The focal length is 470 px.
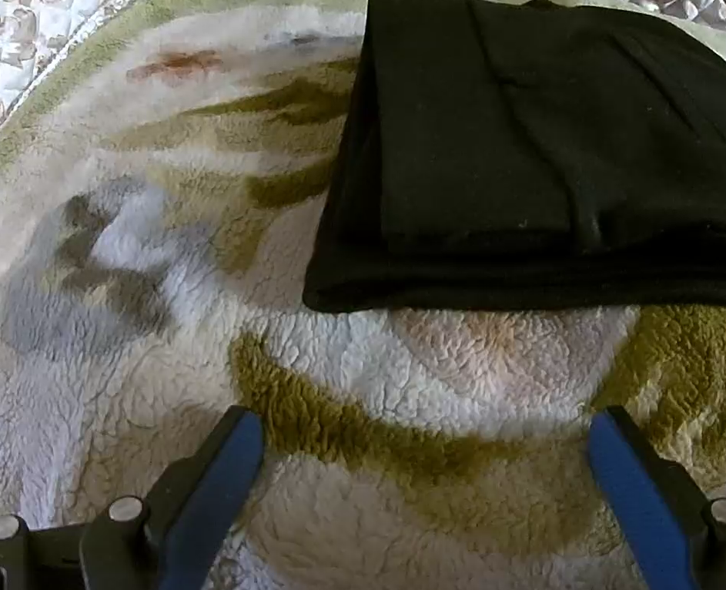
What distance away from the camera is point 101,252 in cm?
15.6

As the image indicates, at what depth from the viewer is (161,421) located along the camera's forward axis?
0.382ft

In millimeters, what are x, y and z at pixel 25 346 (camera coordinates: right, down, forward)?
(-116, 18, 131)

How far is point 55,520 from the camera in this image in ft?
0.319

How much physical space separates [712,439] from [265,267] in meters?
0.145

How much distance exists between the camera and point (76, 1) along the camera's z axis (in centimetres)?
26.3

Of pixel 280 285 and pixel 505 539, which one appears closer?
pixel 505 539

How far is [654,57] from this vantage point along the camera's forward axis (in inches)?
6.49

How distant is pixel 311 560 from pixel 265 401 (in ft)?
0.146

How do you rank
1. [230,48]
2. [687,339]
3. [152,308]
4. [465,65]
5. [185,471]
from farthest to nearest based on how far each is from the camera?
1. [230,48]
2. [465,65]
3. [152,308]
4. [687,339]
5. [185,471]

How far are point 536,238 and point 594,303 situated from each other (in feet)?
0.098

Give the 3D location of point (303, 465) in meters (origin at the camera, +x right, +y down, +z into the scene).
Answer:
(-0.015, 0.041, 0.110)

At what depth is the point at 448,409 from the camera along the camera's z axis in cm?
11.7

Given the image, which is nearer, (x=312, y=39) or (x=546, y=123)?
(x=546, y=123)

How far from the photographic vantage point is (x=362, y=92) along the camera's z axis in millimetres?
183

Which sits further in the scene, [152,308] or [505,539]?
[152,308]

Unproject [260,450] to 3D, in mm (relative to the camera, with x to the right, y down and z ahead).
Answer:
(-26, 38, 110)

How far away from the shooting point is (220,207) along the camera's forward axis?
0.566ft

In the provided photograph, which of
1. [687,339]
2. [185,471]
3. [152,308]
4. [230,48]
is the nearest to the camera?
[185,471]

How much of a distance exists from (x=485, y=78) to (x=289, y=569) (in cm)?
17.4

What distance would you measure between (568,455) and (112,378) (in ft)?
0.412

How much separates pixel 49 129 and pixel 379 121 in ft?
0.622

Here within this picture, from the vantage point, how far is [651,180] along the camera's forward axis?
11.8 centimetres
